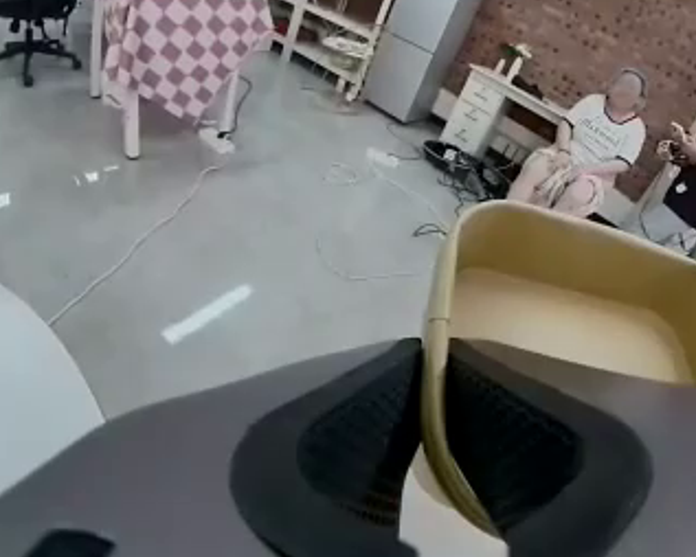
Which has more distance from the camera: point <383, 231> or point <446, 82>?
Answer: Point <446, 82>
Which has more distance from the camera: point <321, 281> or point <376, 82>?
Answer: Point <376, 82>
Which has more distance from the camera: point <244, 150> or point <484, 3>?
Answer: Point <484, 3>
Check: point <391, 44> nearer than 1.3m to camera? Write 1 for yes and 0 for no.
Answer: 0
Find the distance between point <321, 281> and point <383, 231>.
Answer: 0.44m
Any idea how far point <244, 150> is from point <446, 82>?
Answer: 2.03m
Q: distance between point <484, 3> and point <391, 44>?
Answer: 0.93m
